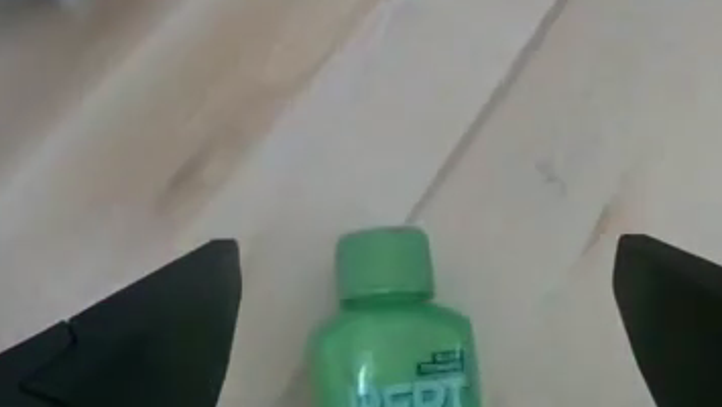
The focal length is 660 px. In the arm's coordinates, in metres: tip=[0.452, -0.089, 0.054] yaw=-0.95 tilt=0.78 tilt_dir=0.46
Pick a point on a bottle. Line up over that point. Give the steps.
Bottle: at (389, 387)
Spot straight below the gripper: (391, 315)
Gap right in the picture ≈ -0.002 m
Gap up in the picture ≈ -0.016 m
Picture right, in the arm's axes = (cos(yaw), sin(yaw)) = (cos(-0.95), sin(-0.95)) = (0.582, -0.813)
Picture up, in the arm's axes = (-sin(yaw), cos(yaw)) = (0.813, 0.582)
Move = gap right × picture right + gap up × picture up = -0.002 × (0.582, -0.813) + (-0.016) × (0.813, 0.582) = (-0.014, -0.008) m
Goal = tip + move = (0.452, -0.089) + (-0.014, -0.008) = (0.438, -0.097) m
Distance to move = √((-0.014)² + (-0.008)²) = 0.016 m
Lined up before the move (within 0.02 m)? 0.016 < 0.02, so yes
